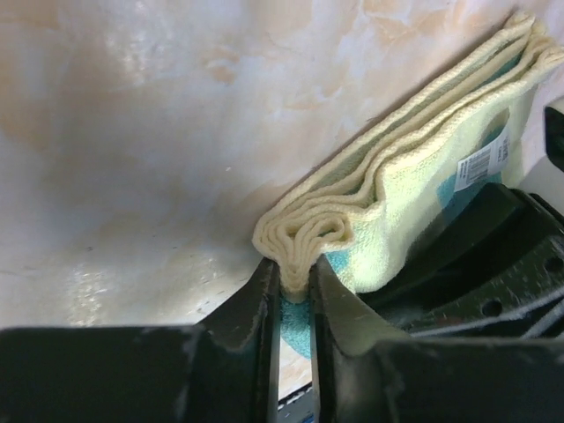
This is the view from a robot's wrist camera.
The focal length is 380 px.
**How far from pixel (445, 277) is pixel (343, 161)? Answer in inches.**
3.6 in

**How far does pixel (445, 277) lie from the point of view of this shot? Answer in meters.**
0.191 m

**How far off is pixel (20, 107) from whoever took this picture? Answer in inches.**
2.8 in

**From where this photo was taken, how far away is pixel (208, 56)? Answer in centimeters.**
9.0 cm

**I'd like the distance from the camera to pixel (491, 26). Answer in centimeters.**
16.4 cm

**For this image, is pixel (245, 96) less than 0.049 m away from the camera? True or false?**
false

